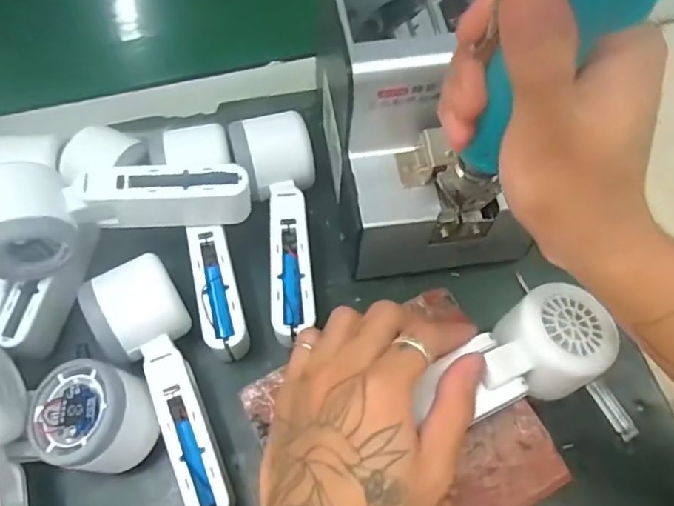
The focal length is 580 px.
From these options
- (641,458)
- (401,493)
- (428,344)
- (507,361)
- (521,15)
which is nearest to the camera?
(521,15)

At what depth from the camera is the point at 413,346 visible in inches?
11.38

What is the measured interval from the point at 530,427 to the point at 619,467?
7.7 cm

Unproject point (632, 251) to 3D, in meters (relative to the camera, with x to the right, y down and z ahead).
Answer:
(0.127, -0.001, 0.256)

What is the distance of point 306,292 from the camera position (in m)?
0.37

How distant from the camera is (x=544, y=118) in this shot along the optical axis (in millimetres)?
220

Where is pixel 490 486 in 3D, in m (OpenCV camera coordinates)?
(0.082, 0.126, 0.317)

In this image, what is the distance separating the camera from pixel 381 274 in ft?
1.35

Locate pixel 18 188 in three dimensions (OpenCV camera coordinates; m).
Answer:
(-0.189, -0.038, 0.336)

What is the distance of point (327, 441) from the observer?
0.27 m

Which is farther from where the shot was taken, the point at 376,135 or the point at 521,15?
the point at 376,135

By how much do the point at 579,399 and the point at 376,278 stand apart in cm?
15.1

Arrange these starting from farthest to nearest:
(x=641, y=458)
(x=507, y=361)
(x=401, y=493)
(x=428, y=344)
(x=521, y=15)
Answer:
(x=641, y=458)
(x=507, y=361)
(x=428, y=344)
(x=401, y=493)
(x=521, y=15)

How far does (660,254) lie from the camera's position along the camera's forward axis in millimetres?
254

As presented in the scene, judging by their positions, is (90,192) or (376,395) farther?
(90,192)

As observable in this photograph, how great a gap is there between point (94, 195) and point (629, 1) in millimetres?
283

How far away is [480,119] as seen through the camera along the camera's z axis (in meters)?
0.26

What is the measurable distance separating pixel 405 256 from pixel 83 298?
21.3 cm

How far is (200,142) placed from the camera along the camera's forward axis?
0.40 meters

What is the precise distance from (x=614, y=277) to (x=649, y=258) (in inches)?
0.67

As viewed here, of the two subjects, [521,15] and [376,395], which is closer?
[521,15]

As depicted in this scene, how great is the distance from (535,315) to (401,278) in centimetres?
10.9

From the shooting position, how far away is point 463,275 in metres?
0.42
